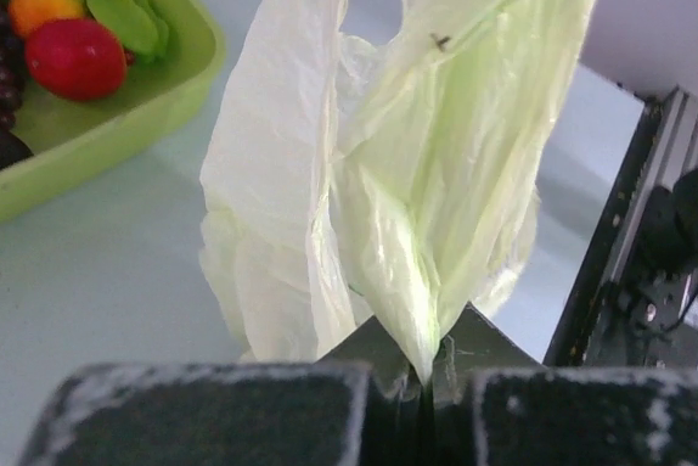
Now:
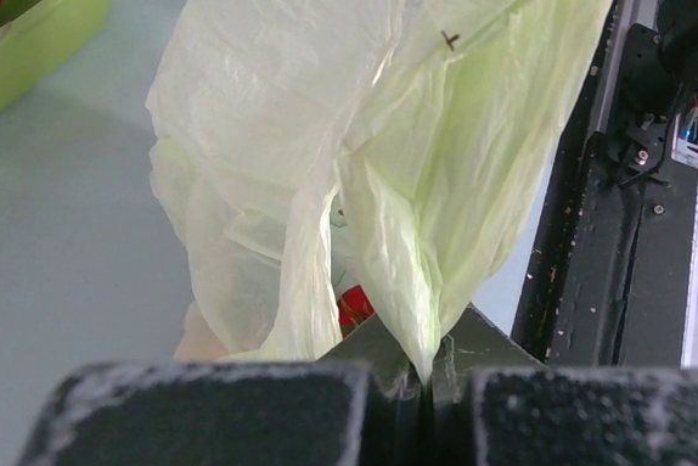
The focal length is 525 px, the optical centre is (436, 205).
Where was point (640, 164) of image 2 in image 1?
[648, 320]
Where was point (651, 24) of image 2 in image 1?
[672, 189]
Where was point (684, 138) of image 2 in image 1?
[694, 299]
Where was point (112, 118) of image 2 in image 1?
[182, 197]
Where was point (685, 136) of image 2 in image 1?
[695, 298]
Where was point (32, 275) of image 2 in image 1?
[81, 327]
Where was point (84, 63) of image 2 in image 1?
[170, 145]
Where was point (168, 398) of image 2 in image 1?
on the gripper
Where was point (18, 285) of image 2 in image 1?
[67, 334]
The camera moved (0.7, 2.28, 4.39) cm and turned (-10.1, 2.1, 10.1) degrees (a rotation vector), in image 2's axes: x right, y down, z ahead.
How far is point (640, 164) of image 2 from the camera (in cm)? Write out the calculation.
Same point in image 1: (648, 320)
Lens distortion: small
Without the rotation = (648, 320) rotated by (10.1, -2.1, -10.1) degrees = (631, 189)
Shift in y = 189 - 164 = 25 px
Pixels from centre = 189 - 205 = -16 px
Depth = (focal length × move down - pixels from centre × move ahead) / shift = (525 × 2.28 - (-16) × 4.39) / 25 = (1197 - (-70.24)) / 25 = 1267.24 / 25 = 50.7 cm
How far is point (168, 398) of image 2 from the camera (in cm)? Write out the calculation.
Same point in image 1: it moves with the camera, so can't triangulate
Depth by eye ≈ 3.3 cm
